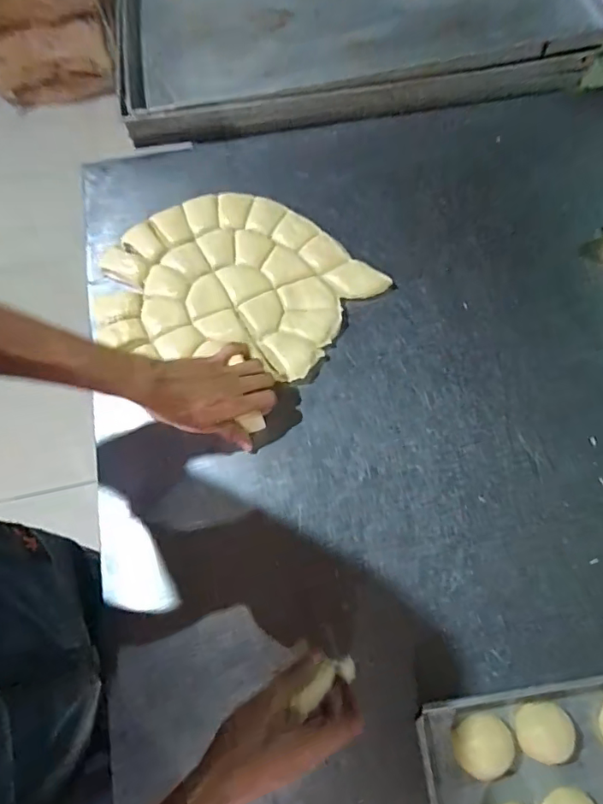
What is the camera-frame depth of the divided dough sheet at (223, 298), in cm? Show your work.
Edge pixels: (112, 245), (382, 294)
Real size parallel to the image plane: about 34.3 cm
Size in the image = sqrt((382 - 112)^2 + (294 - 245)^2) = 274 px
Focal length: about 500 px
Depth = focal length * real size / size in the image = 500 * 34.3 / 274 = 62.6 cm
